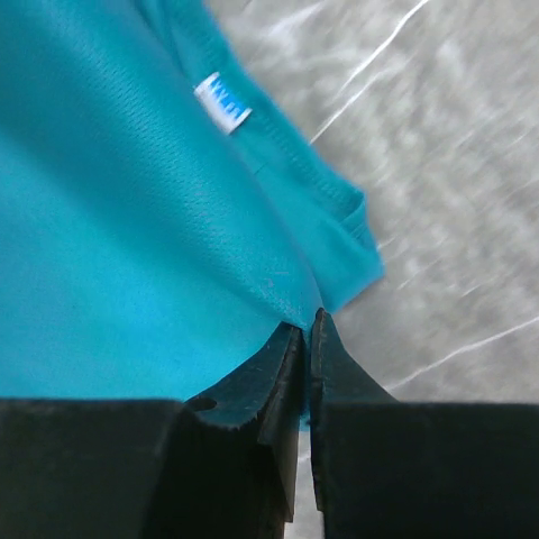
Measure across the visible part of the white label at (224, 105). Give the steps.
Real size: about 2.8 cm
Opposite edges: (201, 81), (241, 124)
Size in the image = sqrt((241 - 201)^2 + (124 - 81)^2) = 59 px
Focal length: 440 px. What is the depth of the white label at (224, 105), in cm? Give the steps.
Depth = focal length * real size / size in the image = 440 * 2.8 / 59 = 20.9 cm
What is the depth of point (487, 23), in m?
0.227
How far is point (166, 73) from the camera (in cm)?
18.3
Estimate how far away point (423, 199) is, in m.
0.236
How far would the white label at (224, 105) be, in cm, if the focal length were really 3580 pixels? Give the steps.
Depth = focal length * real size / size in the image = 3580 * 2.8 / 59 = 169.9 cm
